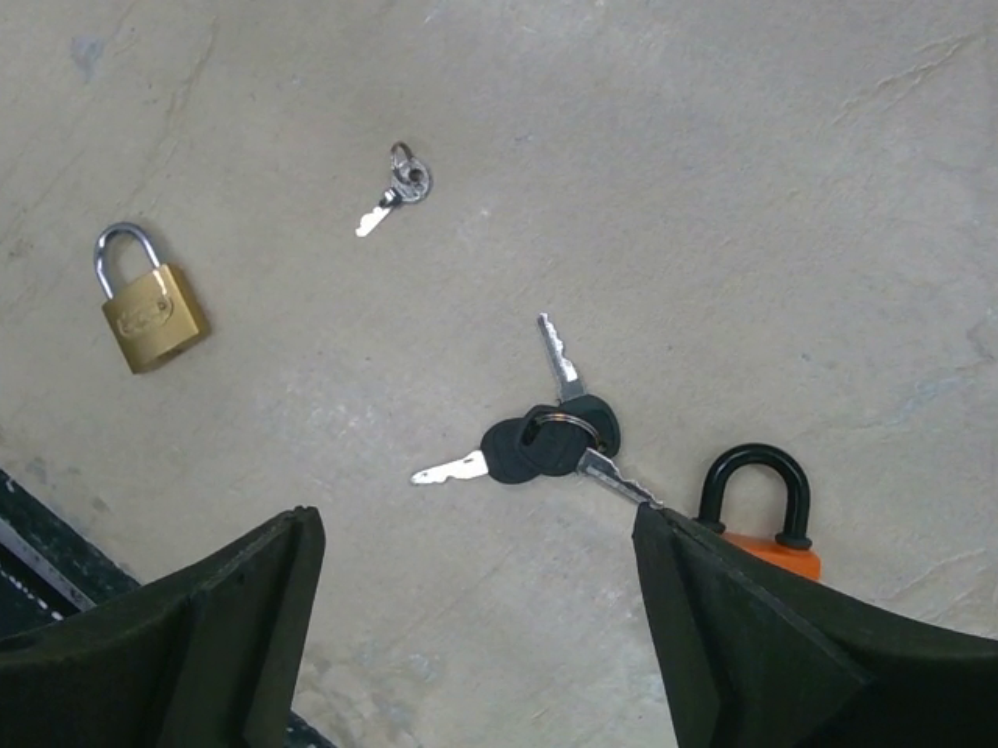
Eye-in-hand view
If you covered the left half of this photo with your hand, would most of the brass padlock seen at <152, 312> still be visible? Answer: No
With the camera turning leftward, would whatever is at the centre of the current view leave the shot later or earlier than the brass padlock seen at <152, 312>? Answer: Earlier
